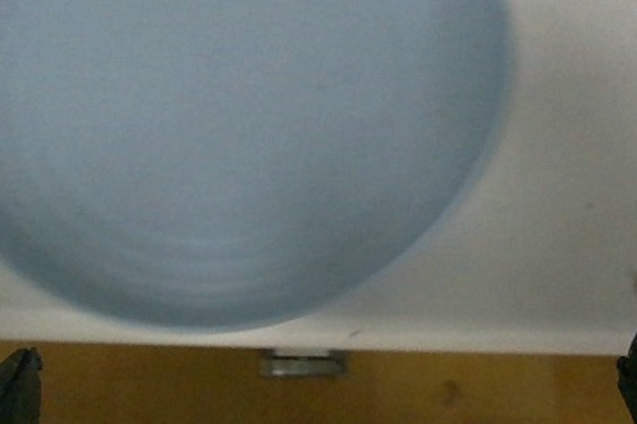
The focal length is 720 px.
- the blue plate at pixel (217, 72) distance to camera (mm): 285
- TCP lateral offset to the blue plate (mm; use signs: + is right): -19
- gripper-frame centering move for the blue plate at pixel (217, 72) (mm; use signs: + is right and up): (-19, -31)
